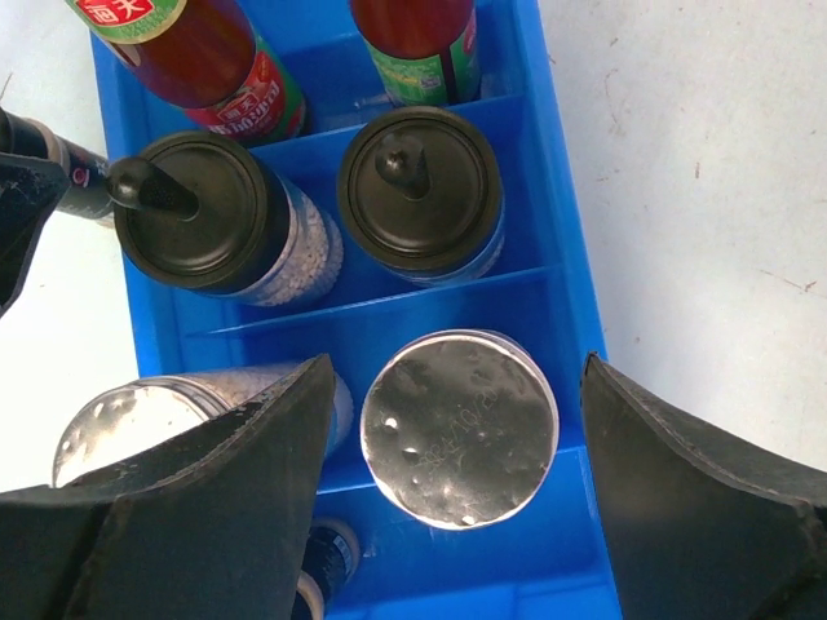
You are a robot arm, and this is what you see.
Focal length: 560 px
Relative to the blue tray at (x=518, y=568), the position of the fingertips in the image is higher.
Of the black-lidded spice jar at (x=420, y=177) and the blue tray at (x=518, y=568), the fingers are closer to the black-lidded spice jar.
